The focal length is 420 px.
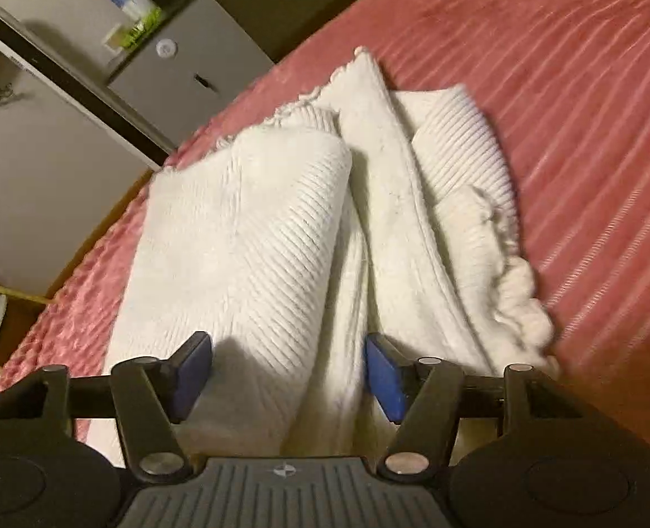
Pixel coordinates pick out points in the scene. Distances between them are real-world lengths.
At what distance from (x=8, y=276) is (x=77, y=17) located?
132.2 cm

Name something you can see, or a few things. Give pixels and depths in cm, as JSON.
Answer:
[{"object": "blanket", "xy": [586, 91], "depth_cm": 17.4}, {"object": "frilled hem", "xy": [501, 267], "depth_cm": 14.2}]

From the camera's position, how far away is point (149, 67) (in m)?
1.03

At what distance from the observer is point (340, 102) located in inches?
9.74

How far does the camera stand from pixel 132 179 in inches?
65.96

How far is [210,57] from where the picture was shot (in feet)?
3.56

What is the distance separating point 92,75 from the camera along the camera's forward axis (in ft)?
4.05

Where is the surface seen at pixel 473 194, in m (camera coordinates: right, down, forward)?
(0.060, -0.027, 0.158)

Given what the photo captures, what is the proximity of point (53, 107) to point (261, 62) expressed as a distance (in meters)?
0.91

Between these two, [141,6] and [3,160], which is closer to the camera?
[141,6]

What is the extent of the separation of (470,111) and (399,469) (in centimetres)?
16.8

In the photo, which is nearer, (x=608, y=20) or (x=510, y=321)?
(x=510, y=321)

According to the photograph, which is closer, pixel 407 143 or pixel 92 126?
pixel 407 143

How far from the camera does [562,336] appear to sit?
13.9 cm

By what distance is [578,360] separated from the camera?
0.435 feet

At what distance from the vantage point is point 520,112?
19.4cm

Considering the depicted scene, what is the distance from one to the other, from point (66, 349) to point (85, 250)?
5.491 ft

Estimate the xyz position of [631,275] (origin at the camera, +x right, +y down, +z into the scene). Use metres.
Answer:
(0.121, 0.006, 0.132)
